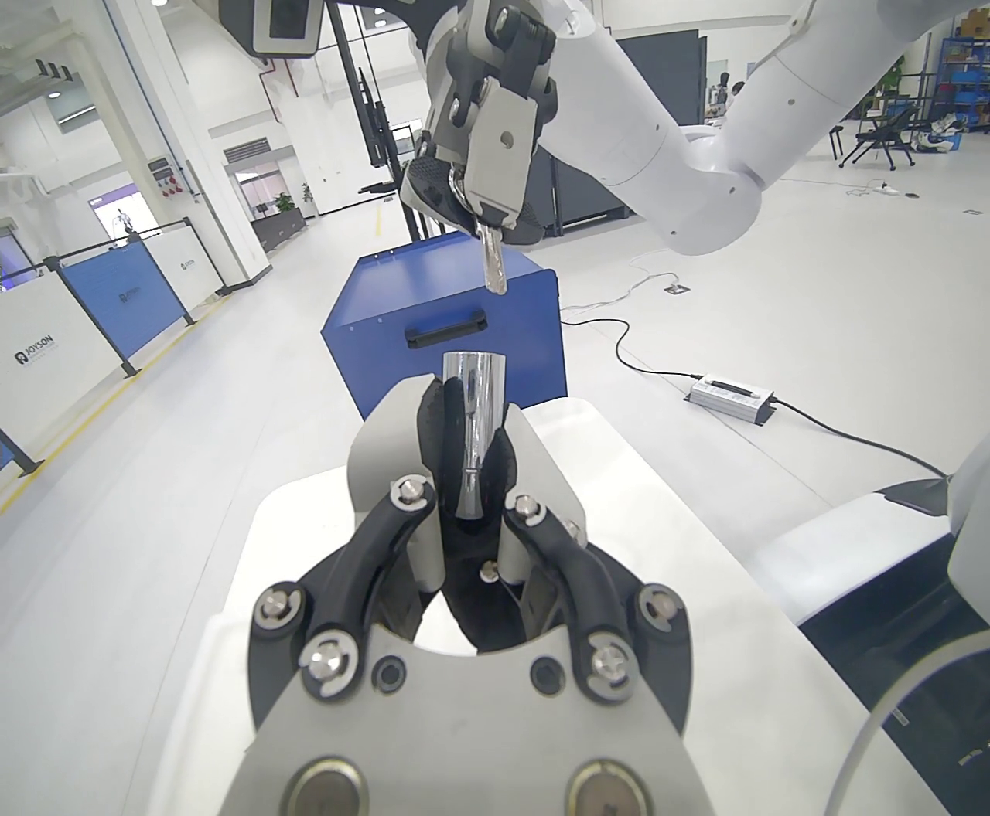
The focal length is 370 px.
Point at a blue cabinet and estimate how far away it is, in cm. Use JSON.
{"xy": [448, 325], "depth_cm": 63.4}
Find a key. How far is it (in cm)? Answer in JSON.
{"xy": [493, 258], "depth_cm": 13.3}
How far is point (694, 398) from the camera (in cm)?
148.6
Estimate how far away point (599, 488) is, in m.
0.496
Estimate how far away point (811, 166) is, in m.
4.186
